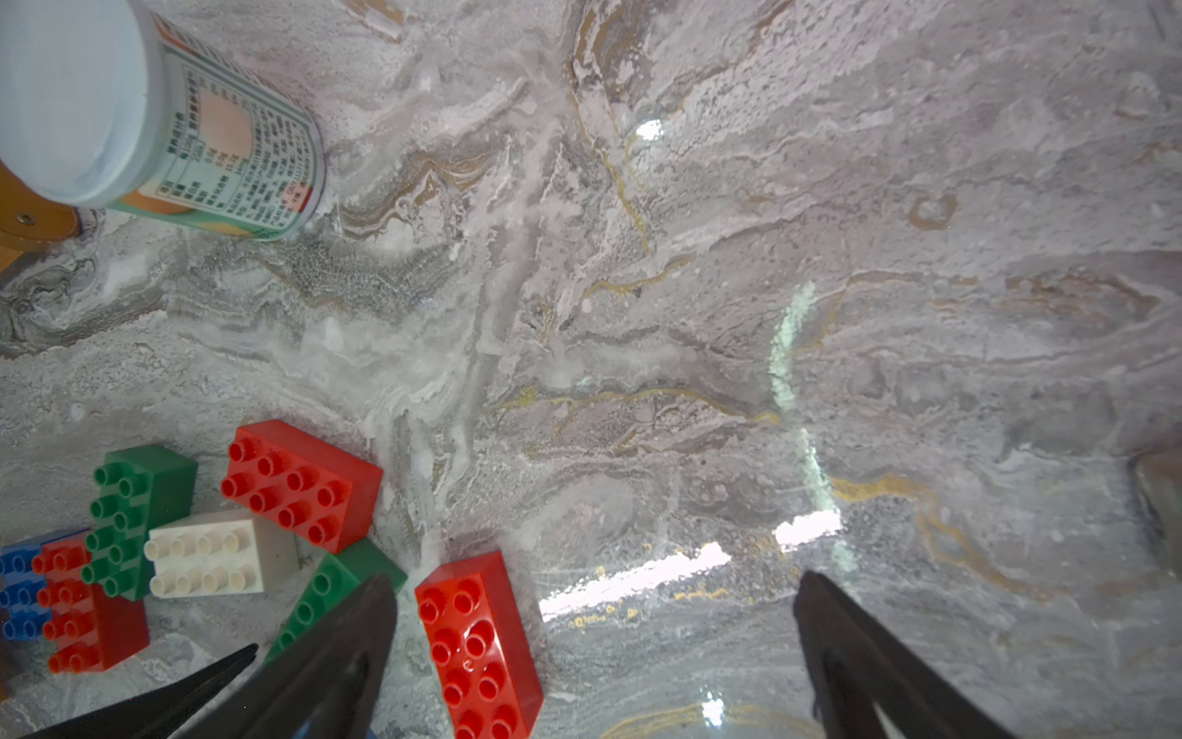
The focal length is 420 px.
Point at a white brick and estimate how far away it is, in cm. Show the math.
Location: (223, 552)
Edge pixels: (154, 564), (295, 543)
Apparent span = √((295 − 154)² + (564 − 543)²) = 143 px
Actual span ≈ 6.6 cm
Distance = focal length × actual span ÷ apparent span = 420 × 6.6 ÷ 143 = 19.4 cm
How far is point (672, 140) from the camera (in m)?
0.16
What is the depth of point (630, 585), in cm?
17.0
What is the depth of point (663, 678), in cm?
16.9
